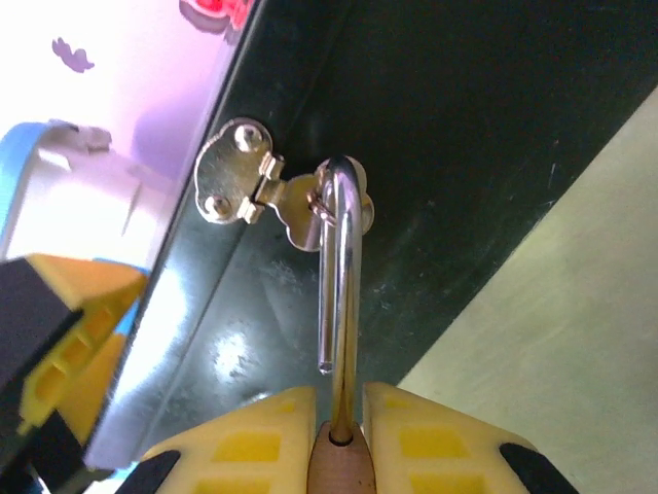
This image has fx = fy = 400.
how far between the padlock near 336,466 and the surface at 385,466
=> 0.013m
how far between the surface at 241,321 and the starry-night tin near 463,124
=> 0.078m
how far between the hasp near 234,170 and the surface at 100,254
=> 0.243m
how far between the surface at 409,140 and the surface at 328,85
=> 0.021m
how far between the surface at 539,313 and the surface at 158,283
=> 0.098m
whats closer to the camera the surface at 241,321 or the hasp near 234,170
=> The hasp near 234,170
